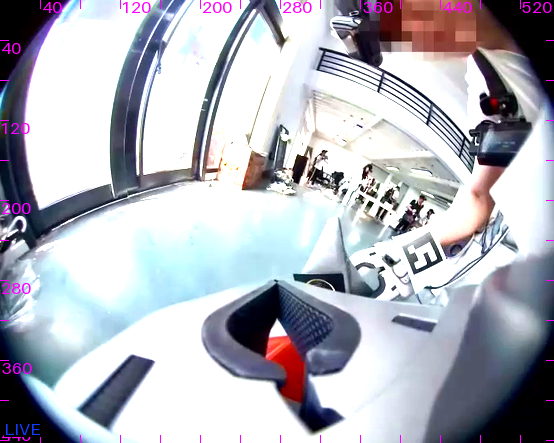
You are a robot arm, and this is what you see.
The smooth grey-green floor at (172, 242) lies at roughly 0.5 meters from the camera.
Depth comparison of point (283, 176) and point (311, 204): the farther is point (283, 176).
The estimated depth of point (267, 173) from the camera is 2.3 meters.
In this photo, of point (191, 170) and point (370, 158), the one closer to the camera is point (191, 170).
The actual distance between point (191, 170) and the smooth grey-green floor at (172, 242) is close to 0.9 meters.
